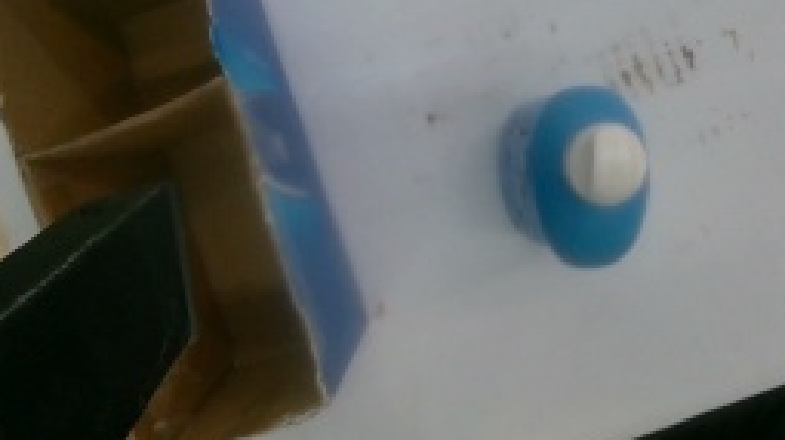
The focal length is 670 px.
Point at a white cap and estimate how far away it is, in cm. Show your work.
Position in the image: (604, 161)
Edge pixels: (564, 164), (644, 164)
Size in the image = 644 - 564 = 80 px
True size ≈ 3.1 cm
Depth = focal length × true size / size in the image = 670 × 3.1 / 80 = 26.0 cm
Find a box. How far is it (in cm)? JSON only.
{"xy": [115, 7], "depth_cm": 42.1}
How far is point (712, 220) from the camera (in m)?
0.461
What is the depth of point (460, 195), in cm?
45.8
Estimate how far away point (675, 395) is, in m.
0.466
